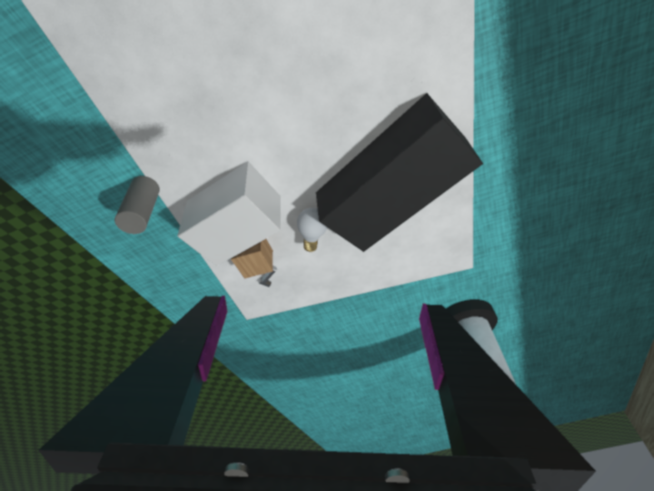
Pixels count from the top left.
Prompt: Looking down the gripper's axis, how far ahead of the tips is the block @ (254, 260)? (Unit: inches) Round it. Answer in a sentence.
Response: The remaining forward travel before the fingers are even with the block @ (254, 260) is 10 in.

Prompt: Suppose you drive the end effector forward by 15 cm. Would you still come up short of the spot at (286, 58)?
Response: yes

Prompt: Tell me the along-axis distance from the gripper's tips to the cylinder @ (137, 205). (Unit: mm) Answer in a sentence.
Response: The remaining forward travel before the fingers are even with the cylinder @ (137, 205) is 215 mm.

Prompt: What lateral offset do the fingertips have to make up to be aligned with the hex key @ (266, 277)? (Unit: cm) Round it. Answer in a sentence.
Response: The lateral shift required before the jaws line up with the hex key @ (266, 277) is 8 cm left.

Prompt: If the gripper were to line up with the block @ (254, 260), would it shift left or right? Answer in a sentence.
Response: Aligning the TCP with the block @ (254, 260) requires a shift to the left.

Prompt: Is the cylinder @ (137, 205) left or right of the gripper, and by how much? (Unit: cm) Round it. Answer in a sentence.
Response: Lining my fingers up with the cylinder @ (137, 205) takes a sideways move of 18 cm left.

